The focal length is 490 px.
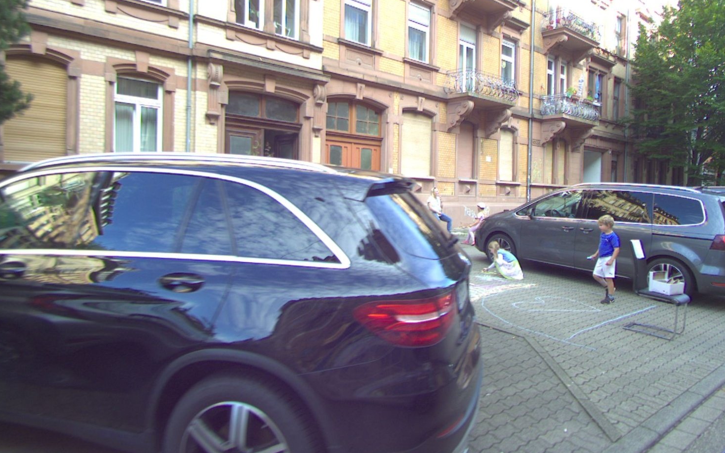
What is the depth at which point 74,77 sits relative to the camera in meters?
9.81

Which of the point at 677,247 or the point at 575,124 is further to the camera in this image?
the point at 575,124

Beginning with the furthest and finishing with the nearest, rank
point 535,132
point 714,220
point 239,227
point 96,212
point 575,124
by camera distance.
point 575,124, point 535,132, point 714,220, point 96,212, point 239,227

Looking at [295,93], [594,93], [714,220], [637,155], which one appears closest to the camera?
[714,220]

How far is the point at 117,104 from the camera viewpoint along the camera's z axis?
10887 millimetres

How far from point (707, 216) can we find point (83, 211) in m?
7.78

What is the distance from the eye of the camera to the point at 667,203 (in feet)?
24.3

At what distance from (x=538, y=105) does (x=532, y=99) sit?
0.48 meters

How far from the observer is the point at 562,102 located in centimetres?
2061

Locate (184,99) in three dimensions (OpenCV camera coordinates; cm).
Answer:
(-417, -288, 1126)

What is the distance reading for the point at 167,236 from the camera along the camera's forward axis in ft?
8.53

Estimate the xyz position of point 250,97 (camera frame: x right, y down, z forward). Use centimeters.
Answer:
(-364, -406, 1562)

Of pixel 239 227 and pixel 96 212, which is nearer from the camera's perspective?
pixel 239 227

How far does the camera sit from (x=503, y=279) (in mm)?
8186

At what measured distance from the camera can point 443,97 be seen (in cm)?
1710

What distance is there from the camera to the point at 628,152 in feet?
90.4

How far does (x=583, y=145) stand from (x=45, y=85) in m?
22.6

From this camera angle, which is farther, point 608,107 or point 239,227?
point 608,107

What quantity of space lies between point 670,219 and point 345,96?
31.9 ft

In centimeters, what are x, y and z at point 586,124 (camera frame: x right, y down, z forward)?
(1046, -462, 2270)

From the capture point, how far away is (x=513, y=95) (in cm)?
2007

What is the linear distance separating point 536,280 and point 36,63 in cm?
1032

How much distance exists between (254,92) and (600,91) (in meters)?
20.9
